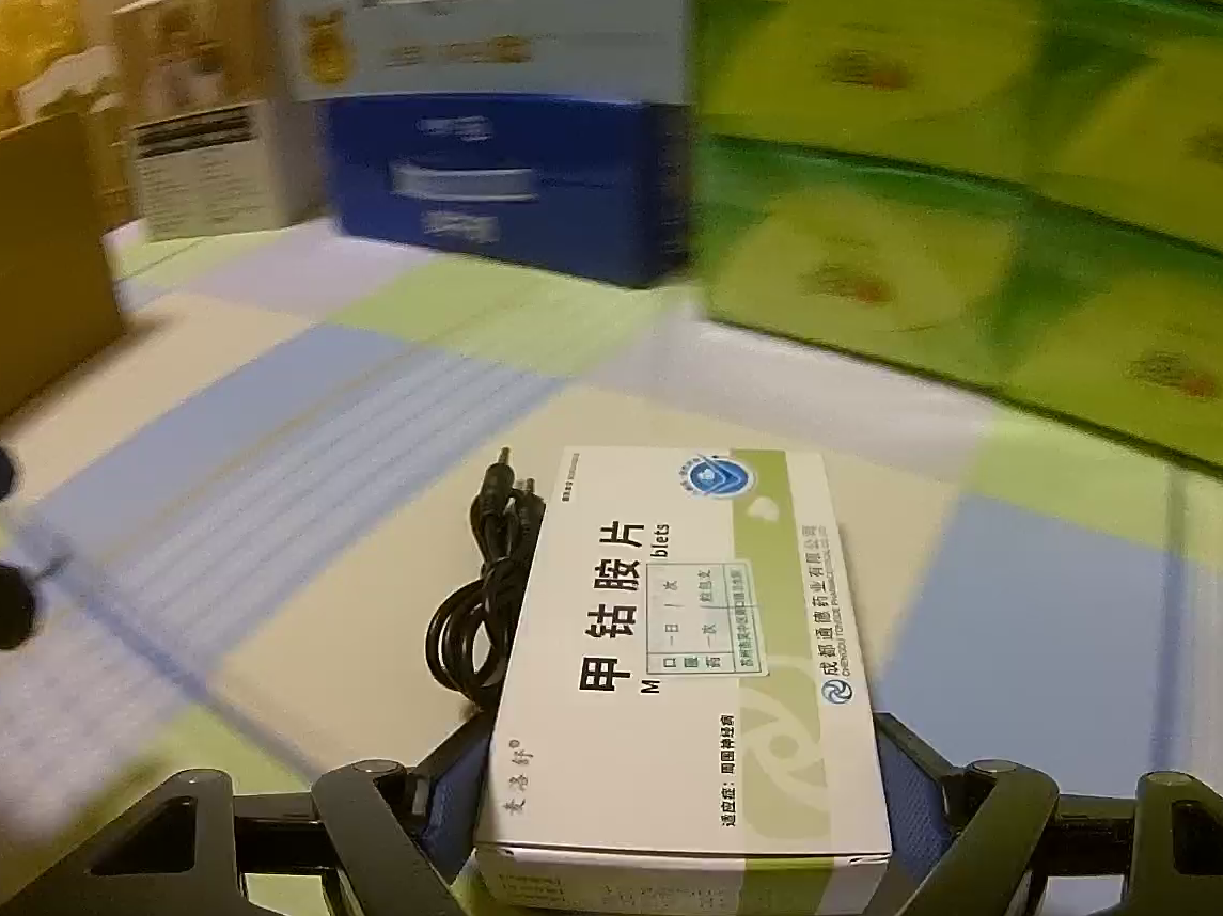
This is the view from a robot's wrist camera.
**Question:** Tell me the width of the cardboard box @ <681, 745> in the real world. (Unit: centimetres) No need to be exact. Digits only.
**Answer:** 6

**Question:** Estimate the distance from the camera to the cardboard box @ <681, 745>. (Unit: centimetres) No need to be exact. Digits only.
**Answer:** 13

